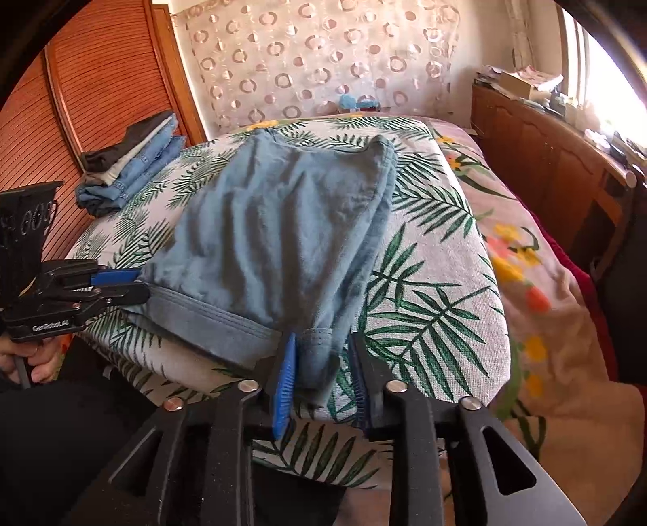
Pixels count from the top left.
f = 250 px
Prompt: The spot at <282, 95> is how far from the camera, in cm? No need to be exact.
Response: 181 centimeters

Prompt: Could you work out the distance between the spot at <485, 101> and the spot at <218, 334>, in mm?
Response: 2174 millimeters

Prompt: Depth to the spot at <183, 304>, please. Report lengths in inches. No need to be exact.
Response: 6 inches

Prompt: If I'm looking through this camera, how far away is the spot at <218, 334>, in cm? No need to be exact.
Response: 13 centimeters

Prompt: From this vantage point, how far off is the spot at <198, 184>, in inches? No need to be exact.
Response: 11 inches

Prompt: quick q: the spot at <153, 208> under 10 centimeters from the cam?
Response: nope

